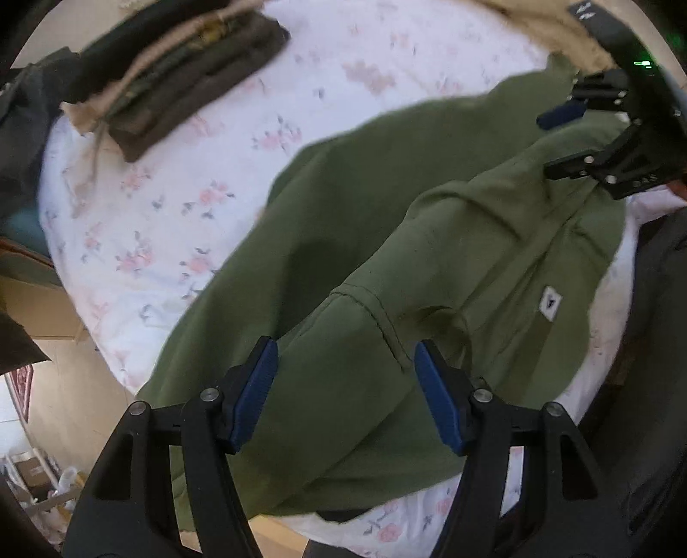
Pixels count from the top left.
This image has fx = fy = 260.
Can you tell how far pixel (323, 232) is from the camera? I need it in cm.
About 18.3 cm
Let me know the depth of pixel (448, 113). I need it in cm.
About 20.8 cm
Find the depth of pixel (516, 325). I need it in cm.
About 17.1 cm
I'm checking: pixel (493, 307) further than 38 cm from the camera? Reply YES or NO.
NO
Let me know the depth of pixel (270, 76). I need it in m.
About 0.256 m
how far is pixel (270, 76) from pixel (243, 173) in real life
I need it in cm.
About 15.8 cm
